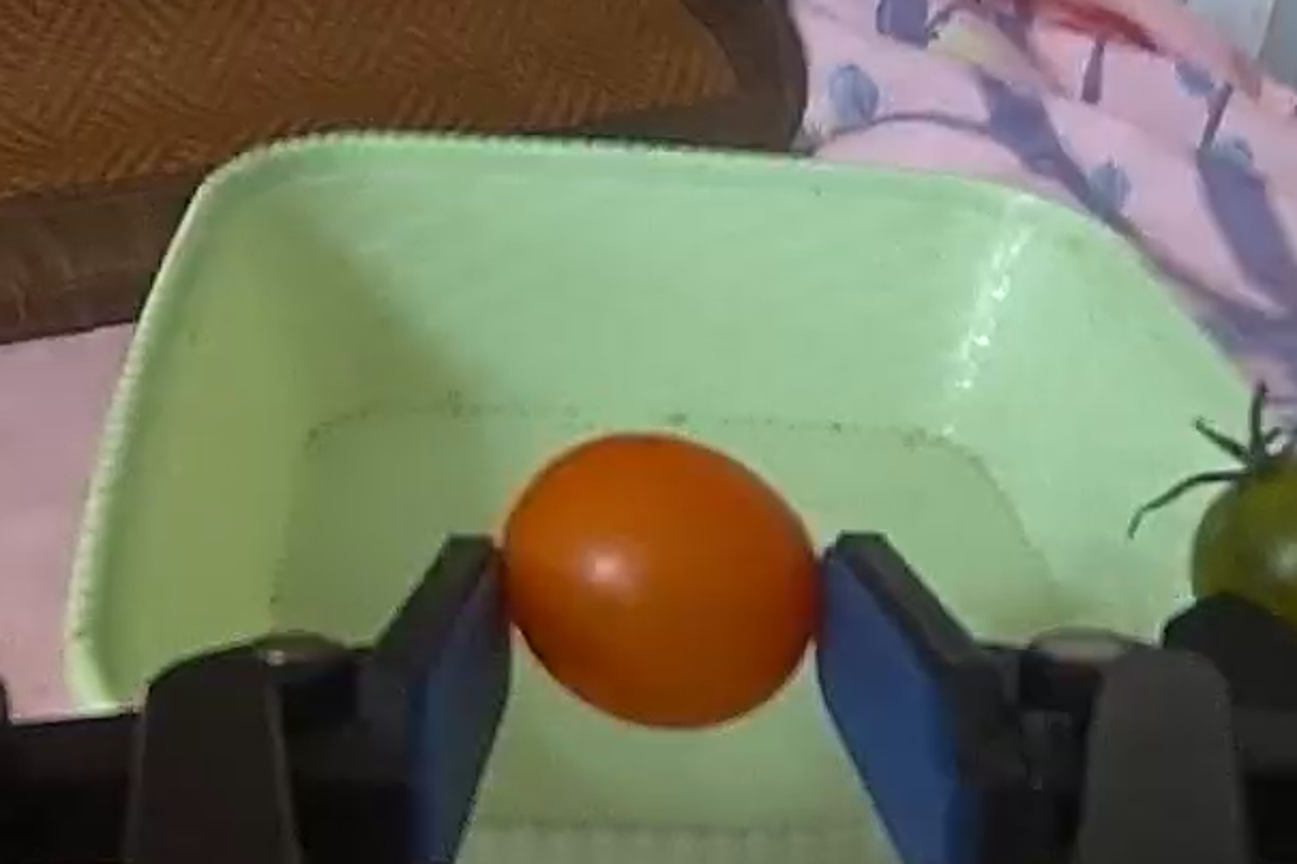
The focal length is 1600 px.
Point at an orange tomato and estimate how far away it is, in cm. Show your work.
Location: (661, 579)
Edges: (504, 582), (820, 582)
Size in the image = 820 - 504 = 316 px
True size ~ 2.7 cm
Distance from the camera = focal length * true size / size in the image = 1600 * 2.7 / 316 = 13.7 cm
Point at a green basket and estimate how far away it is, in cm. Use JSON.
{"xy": [200, 258], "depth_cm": 25.0}
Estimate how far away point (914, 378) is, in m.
0.31
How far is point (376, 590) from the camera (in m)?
0.25
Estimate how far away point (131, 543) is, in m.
0.19
